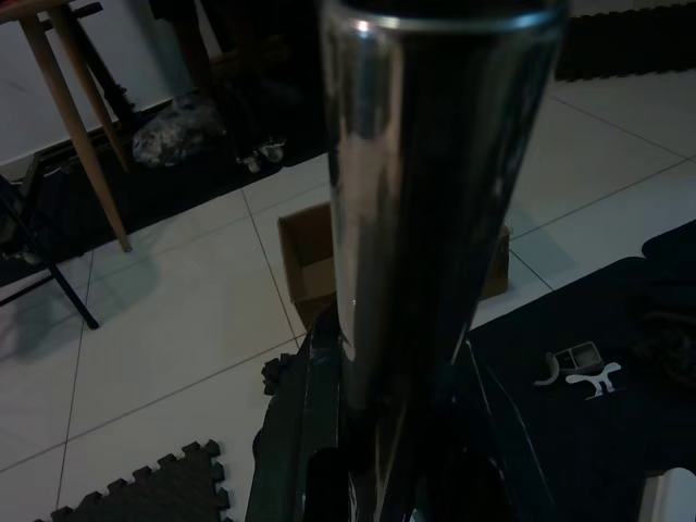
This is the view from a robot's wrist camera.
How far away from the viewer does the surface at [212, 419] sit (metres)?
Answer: Its depth is about 0.927m.
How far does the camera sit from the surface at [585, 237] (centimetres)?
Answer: That's 103.1cm.
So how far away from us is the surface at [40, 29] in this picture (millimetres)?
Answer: It's 1115mm away.
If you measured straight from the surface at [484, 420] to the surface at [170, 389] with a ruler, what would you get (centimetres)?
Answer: It comes to 107.5cm.
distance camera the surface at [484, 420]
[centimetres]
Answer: 6.4cm.
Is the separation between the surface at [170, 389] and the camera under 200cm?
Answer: yep
